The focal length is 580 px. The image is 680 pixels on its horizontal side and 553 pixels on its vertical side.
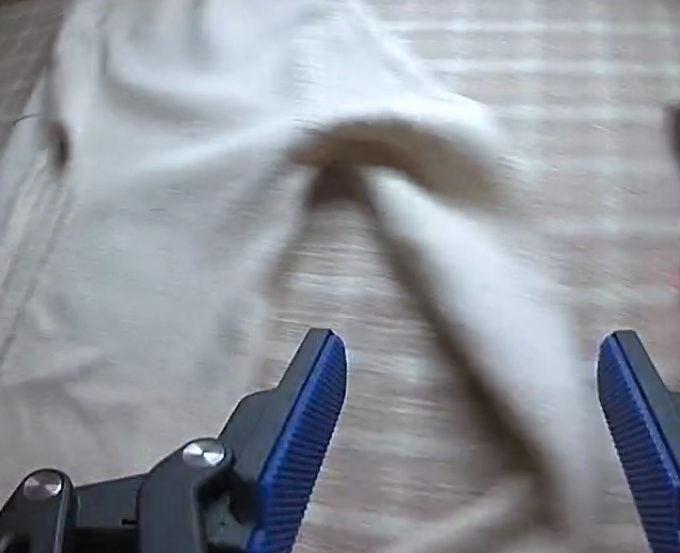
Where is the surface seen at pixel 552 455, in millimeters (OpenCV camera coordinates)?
(76, 70, 200)

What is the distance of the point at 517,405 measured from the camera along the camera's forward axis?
212 mm

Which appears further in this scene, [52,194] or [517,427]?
[52,194]

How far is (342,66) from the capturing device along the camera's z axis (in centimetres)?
31.5

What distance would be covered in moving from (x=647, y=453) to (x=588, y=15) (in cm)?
29.5

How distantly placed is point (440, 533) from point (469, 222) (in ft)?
0.44

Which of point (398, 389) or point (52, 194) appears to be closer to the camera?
point (398, 389)

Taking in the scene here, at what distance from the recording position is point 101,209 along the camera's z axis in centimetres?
31.3

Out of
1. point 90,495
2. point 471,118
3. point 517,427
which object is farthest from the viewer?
point 471,118

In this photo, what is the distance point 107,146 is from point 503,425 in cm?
27.7

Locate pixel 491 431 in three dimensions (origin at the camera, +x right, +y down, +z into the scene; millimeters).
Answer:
(55, 60, 212)

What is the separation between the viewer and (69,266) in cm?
30.1

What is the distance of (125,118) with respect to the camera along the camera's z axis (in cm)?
34.2

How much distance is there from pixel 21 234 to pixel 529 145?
302 millimetres

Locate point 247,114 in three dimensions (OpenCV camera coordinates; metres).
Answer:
(-0.054, -0.089, 0.316)

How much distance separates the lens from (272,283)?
0.865 ft

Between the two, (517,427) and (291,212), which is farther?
(291,212)

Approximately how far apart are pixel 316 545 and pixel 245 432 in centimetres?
14.7

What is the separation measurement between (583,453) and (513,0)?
0.26 meters

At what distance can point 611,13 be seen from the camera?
11.27 inches

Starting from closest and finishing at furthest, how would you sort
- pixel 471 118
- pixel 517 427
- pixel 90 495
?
1. pixel 90 495
2. pixel 517 427
3. pixel 471 118

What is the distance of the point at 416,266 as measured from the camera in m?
0.25

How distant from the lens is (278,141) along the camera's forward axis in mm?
301
